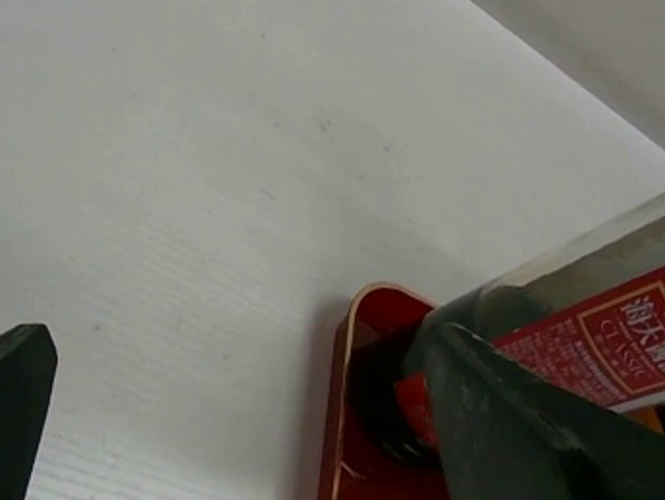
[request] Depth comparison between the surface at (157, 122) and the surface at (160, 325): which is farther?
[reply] Probably the surface at (157, 122).
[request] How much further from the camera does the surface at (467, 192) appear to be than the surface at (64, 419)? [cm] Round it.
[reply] Depth difference is 21 centimeters.
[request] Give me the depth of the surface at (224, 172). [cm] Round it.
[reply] Around 34 centimeters.
